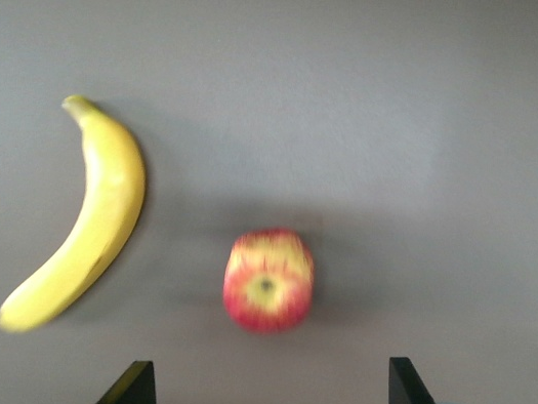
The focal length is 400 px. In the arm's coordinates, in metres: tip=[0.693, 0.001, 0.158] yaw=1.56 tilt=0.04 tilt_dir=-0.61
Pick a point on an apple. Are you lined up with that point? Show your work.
Apple: at (270, 270)
Spot straight below the gripper: (289, 283)
Offset right in the picture ≈ -0.013 m
Offset up in the picture ≈ 0.010 m
Picture right, in the arm's axes = (cos(yaw), sin(yaw)) = (cos(1.56), sin(1.56)) = (0.011, 1.000)
Picture up, in the arm's axes = (-sin(yaw), cos(yaw)) = (-1.000, 0.011)
Move = offset right · picture right + offset up · picture up = -0.013 · (0.011, 1.000) + 0.010 · (-1.000, 0.011) = (-0.010, -0.013) m
Target = tip + move = (0.693, 0.001) + (-0.010, -0.013) = (0.683, -0.012) m
Distance to move = √((-0.010)² + (-0.013)²) = 0.016 m
Lined up (within 0.02 m)? 0.016 < 0.02, so yes
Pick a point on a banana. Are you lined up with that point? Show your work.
Banana: at (115, 190)
Spot straight below the gripper: (289, 283)
Offset right in the picture ≈ -0.130 m
Offset up in the picture ≈ 0.069 m
Picture right, in the arm's axes = (cos(yaw), sin(yaw)) = (cos(1.56), sin(1.56)) = (0.011, 1.000)
Picture up, in the arm's axes = (-sin(yaw), cos(yaw)) = (-1.000, 0.011)
Move = offset right · picture right + offset up · picture up = -0.130 · (0.011, 1.000) + 0.069 · (-1.000, 0.011) = (-0.070, -0.129) m
Target = tip + move = (0.693, 0.001) + (-0.070, -0.129) = (0.623, -0.128) m
Distance to move = √((-0.070)² + (-0.129)²) = 0.147 m
Lined up (within 0.02 m)? 0.147 ≥ 0.02, so no
